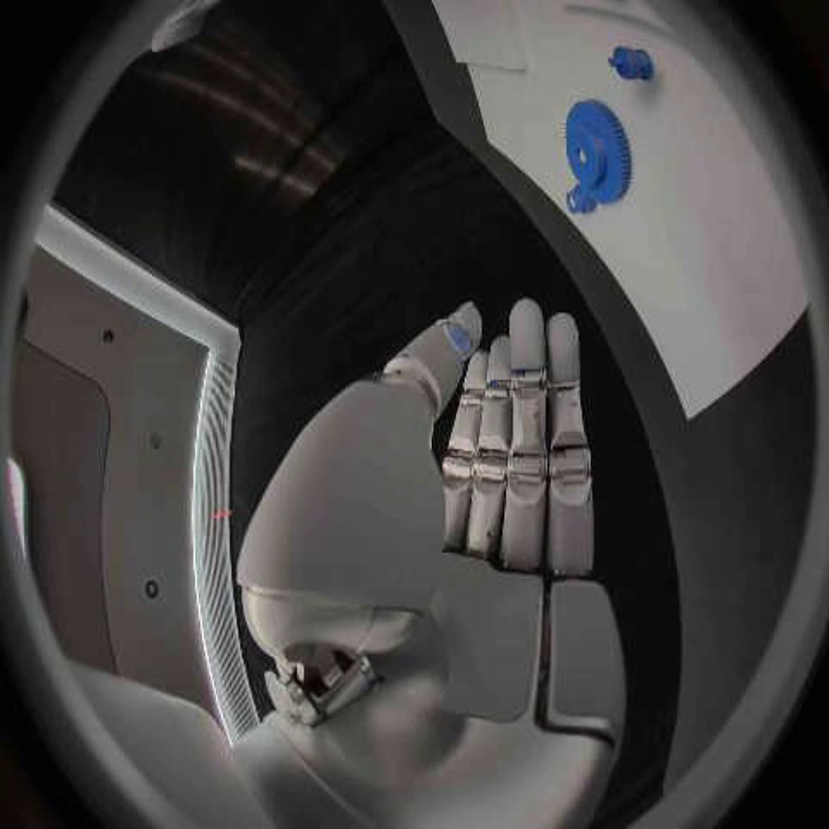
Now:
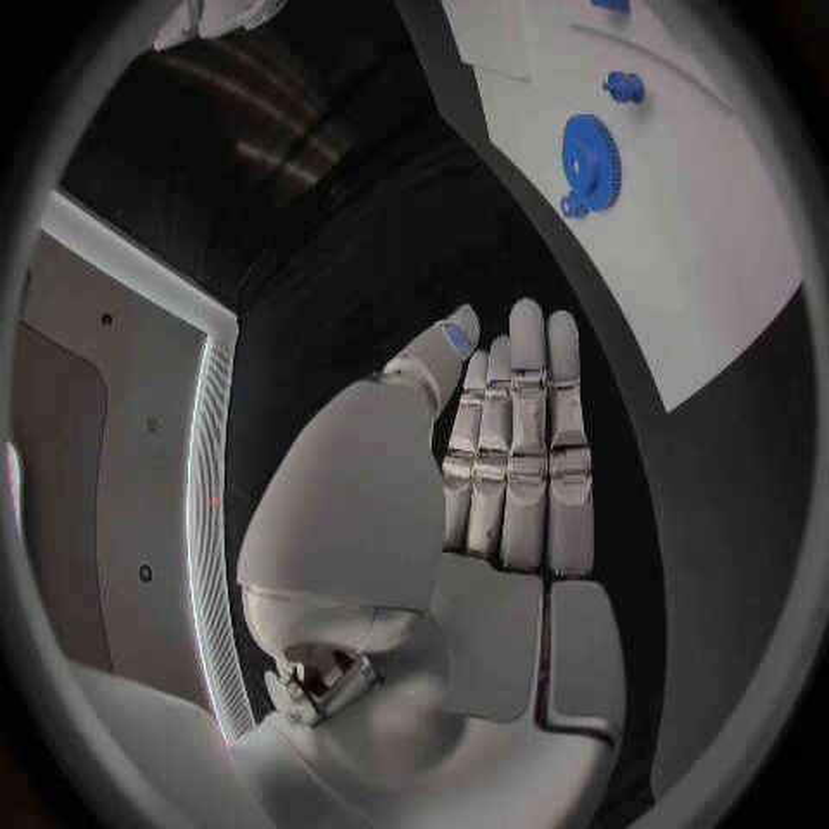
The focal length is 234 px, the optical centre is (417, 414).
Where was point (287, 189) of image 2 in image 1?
[285, 200]
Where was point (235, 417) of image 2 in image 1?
[239, 429]
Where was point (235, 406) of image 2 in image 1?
[238, 418]
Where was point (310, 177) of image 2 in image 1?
[307, 187]
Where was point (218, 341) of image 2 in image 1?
[220, 354]
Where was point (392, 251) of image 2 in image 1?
[392, 258]
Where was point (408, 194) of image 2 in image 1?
[406, 200]
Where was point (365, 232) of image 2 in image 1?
[364, 240]
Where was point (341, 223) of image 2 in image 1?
[340, 233]
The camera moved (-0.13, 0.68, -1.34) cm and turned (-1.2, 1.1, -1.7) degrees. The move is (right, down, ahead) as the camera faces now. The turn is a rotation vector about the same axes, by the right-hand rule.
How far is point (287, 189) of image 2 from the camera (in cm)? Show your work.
Match in image 1: (285, 200)
Lens distortion: too large to triangulate
Depth ≈ 113.7 cm
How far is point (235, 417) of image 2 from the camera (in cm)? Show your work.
Match in image 1: (239, 429)
Lens distortion: too large to triangulate
Depth ≈ 138.4 cm
